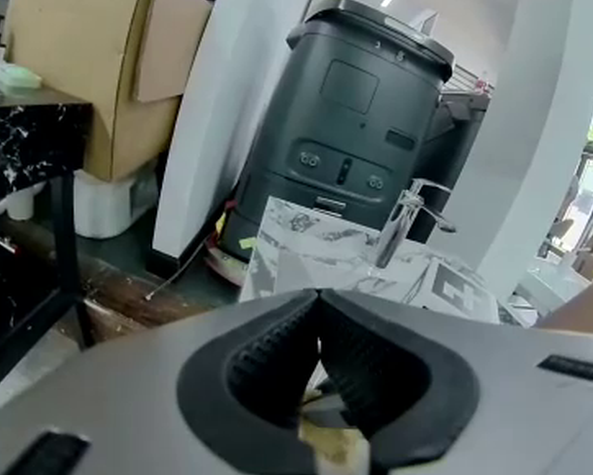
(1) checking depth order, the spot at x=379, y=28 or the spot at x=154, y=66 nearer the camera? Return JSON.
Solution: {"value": "spot at x=154, y=66"}
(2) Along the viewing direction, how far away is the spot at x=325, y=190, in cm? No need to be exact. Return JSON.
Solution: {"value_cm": 76}
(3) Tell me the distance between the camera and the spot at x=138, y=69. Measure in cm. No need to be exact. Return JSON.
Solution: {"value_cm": 36}
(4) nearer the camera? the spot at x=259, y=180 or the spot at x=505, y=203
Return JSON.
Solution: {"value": "spot at x=505, y=203"}
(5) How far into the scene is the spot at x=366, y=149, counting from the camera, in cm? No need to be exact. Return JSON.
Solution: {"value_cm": 71}
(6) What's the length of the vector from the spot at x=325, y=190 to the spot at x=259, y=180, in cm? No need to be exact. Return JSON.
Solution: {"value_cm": 21}
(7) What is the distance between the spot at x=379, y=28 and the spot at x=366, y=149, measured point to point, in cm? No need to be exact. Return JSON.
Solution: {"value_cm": 37}
